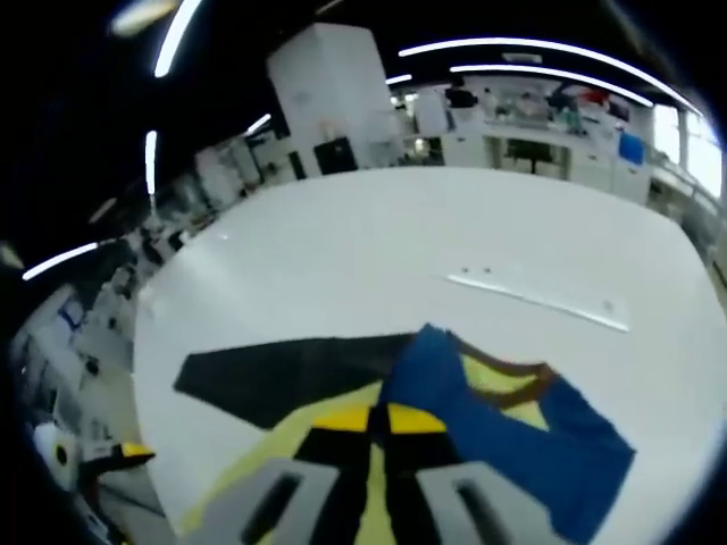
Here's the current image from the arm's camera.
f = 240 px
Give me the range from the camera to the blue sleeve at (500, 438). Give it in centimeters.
14.7 centimeters

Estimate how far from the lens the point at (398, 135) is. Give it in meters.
1.986 meters

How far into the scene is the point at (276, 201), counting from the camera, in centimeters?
106.0 centimeters

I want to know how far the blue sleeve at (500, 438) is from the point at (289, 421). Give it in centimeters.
20.9 centimeters

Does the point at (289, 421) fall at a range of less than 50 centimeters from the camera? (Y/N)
Y

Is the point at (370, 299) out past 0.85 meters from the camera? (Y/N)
N

